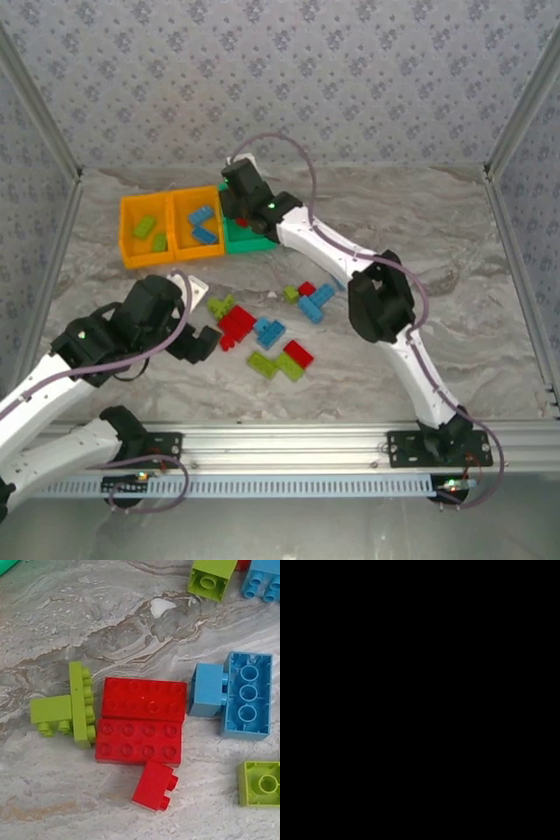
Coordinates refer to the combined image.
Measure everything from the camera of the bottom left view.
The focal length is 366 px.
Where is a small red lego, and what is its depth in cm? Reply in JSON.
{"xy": [155, 785], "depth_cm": 25.3}
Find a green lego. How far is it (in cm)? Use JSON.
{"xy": [68, 708], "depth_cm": 27.4}
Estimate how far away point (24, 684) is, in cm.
31.8
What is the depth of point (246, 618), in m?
0.307
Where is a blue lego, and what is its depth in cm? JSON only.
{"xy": [246, 695], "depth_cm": 27.7}
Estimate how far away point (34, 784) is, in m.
0.295
